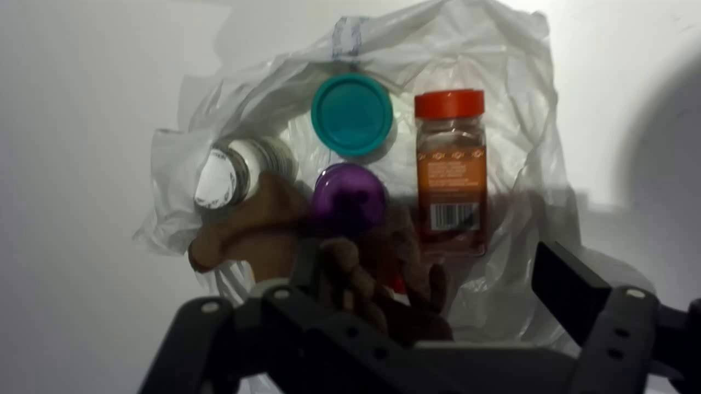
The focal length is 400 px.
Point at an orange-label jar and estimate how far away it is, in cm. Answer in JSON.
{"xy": [453, 181], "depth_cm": 24.8}
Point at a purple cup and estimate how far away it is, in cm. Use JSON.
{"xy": [349, 195], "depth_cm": 26.0}
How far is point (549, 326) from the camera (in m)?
0.236
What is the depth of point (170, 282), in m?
0.388
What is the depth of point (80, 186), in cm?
39.3
